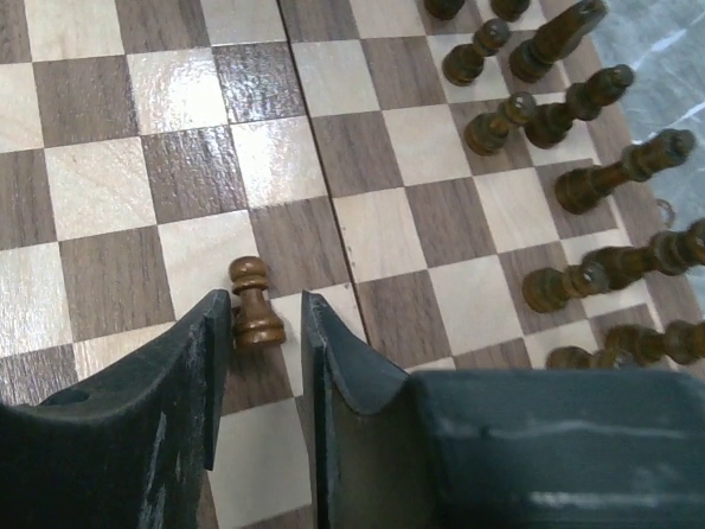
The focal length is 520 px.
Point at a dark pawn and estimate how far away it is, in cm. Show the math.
Position in the image: (465, 59)
Endpoints: (448, 80), (505, 23)
Span in the image = sqrt((505 - 448)**2 + (80 - 23)**2) = 81 px
True span ~ 2.8 cm
Distance from the camera = focal length * true span / span in the image = 520 * 2.8 / 81 = 18.0 cm
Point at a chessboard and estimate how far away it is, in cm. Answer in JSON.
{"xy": [181, 116], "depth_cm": 17.3}
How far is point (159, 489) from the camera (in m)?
0.07
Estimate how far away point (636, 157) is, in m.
0.17
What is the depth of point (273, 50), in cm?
18.8
